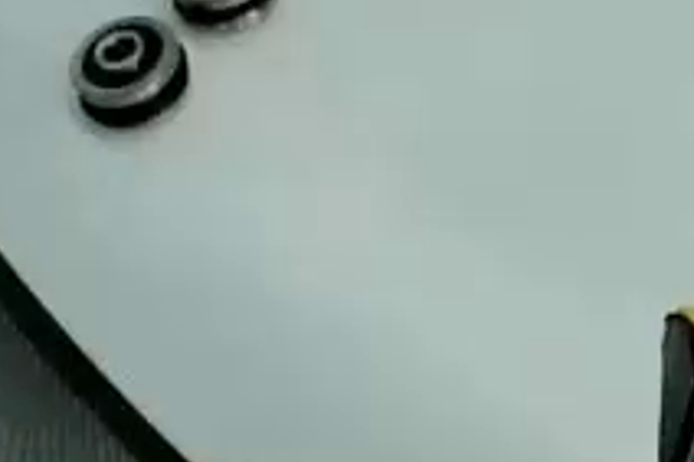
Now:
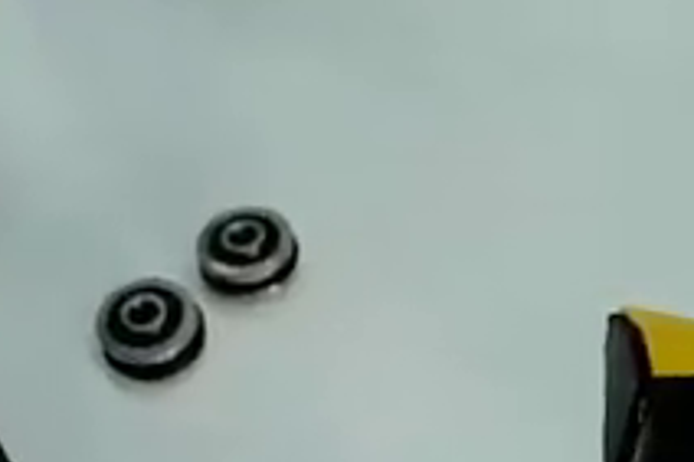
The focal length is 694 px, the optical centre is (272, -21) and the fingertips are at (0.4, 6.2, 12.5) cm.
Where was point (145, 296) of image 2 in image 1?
[120, 34]
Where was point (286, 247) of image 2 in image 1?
out of view
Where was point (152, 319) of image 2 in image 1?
[128, 55]
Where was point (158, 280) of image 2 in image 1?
[133, 17]
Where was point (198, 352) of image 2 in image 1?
[181, 88]
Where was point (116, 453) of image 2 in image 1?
[101, 212]
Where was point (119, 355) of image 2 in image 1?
[96, 99]
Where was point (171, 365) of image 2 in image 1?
[153, 104]
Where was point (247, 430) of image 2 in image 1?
[239, 173]
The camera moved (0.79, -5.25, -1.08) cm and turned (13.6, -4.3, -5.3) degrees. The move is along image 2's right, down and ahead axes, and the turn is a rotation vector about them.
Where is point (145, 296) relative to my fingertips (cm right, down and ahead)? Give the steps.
Match in image 1: (120, 34)
Lens distortion: too large to triangulate
Estimated depth ≈ 25.1 cm
Right of the camera ≈ -5.0 cm
Down from the camera ≈ 12.5 cm
From the fingertips = (right, down, depth) - fingertips = (-5.0, 12.5, 25.1) - (0.4, 6.2, 12.5) = (-5.4, 6.3, 12.6) cm
Between the fingers? no
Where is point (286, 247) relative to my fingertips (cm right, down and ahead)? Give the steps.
Match in image 1: out of view, so can't triangulate
Estimated depth ≈ 27.0 cm
Right of the camera ≈ 0.6 cm
Down from the camera ≈ 11.0 cm
From the fingertips = (right, down, depth) - fingertips = (0.6, 11.0, 27.0) - (0.4, 6.2, 12.5) = (0.2, 4.8, 14.5) cm
Between the fingers? no
